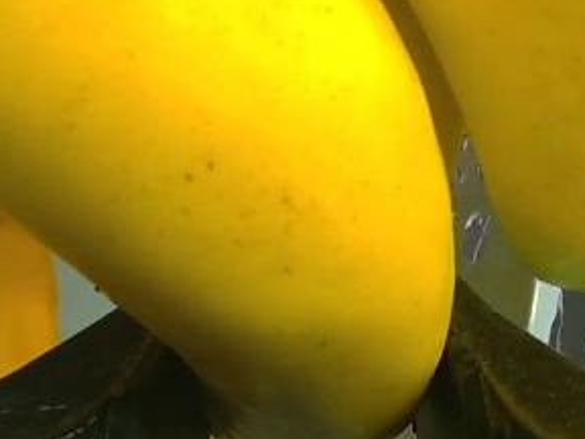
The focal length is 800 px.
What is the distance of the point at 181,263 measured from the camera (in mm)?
78

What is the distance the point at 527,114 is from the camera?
0.091m

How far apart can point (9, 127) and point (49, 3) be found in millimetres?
12

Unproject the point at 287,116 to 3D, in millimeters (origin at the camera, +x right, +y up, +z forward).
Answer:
(0, 9, 71)

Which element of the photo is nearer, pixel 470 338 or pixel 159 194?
pixel 159 194

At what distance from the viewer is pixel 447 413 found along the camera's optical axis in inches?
3.81

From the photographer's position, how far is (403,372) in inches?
3.92

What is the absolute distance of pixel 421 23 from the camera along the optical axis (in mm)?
91

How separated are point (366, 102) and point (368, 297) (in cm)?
2.2

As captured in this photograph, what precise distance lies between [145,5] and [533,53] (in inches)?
1.70

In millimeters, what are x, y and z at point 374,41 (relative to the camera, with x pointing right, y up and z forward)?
(8, 17, 76)

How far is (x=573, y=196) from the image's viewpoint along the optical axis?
9.9 centimetres

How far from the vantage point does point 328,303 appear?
8.4cm

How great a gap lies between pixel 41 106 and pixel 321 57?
25 mm

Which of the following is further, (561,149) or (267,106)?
(561,149)

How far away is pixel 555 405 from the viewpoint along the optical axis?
0.074 m

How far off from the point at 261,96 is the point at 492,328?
0.047 m

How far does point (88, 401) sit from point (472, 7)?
55 millimetres

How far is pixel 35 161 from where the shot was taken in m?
0.070

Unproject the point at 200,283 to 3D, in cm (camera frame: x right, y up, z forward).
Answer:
(-0.9, -0.6, 8.0)
